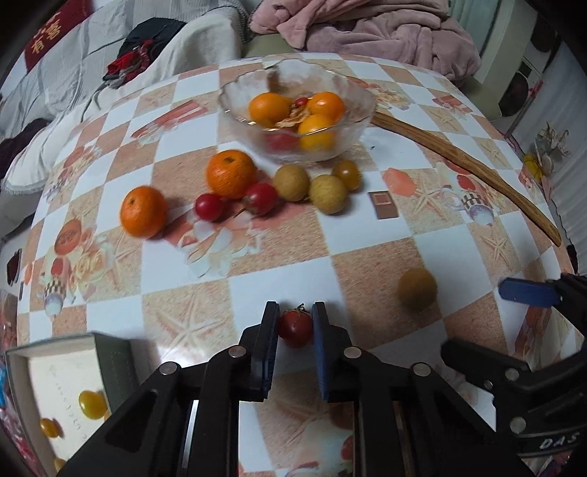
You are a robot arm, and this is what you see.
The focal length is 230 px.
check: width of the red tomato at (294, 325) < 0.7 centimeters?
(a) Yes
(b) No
b
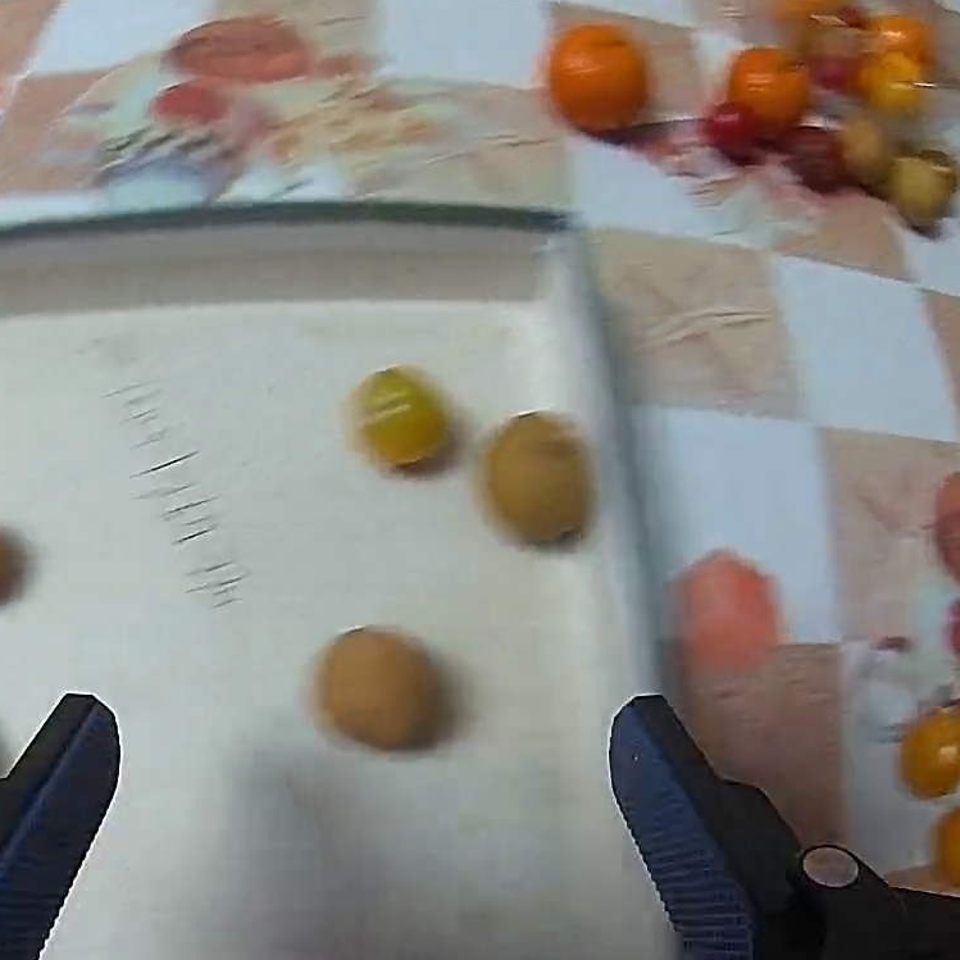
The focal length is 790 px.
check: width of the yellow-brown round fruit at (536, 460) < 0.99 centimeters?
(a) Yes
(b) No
b
